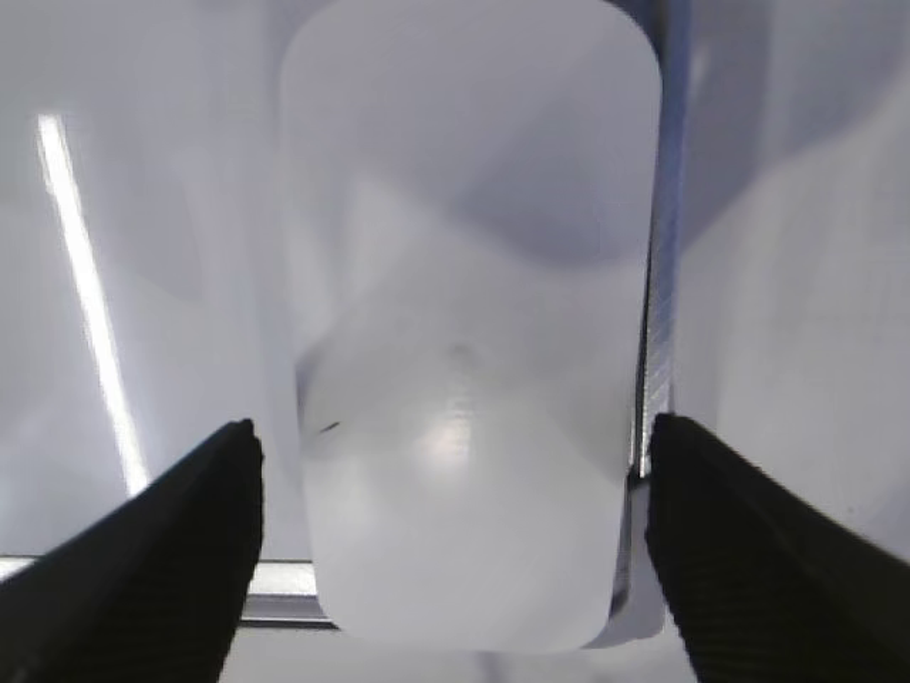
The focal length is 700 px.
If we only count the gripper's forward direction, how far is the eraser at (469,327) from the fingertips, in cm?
It's 1.0 cm.

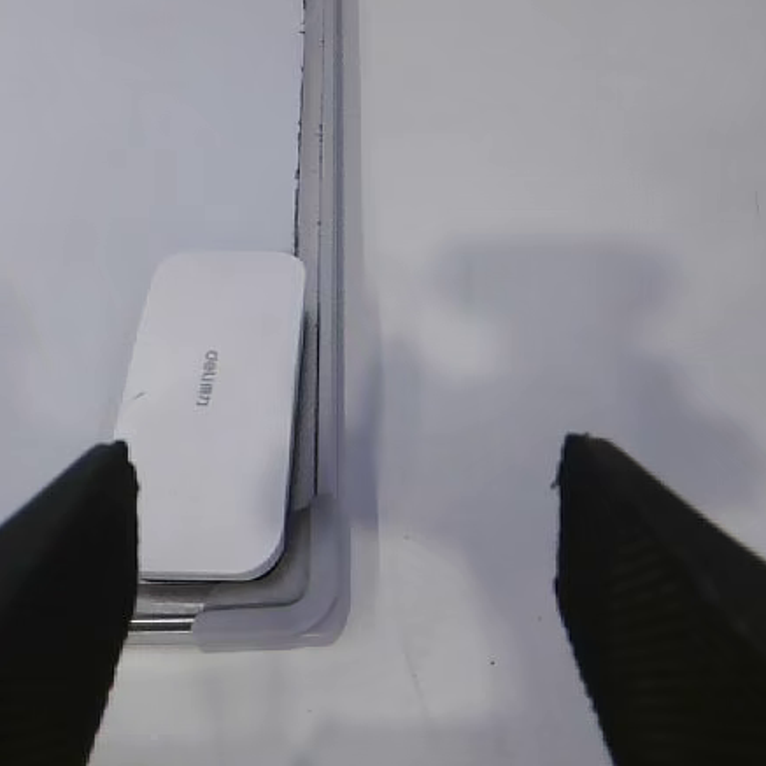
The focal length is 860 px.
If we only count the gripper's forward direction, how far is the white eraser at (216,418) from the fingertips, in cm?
It's 16.1 cm.

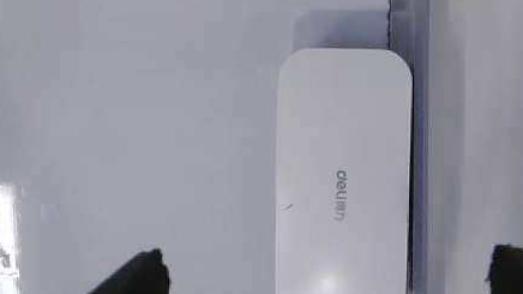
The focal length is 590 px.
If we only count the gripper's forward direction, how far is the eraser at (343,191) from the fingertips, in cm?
It's 13.6 cm.

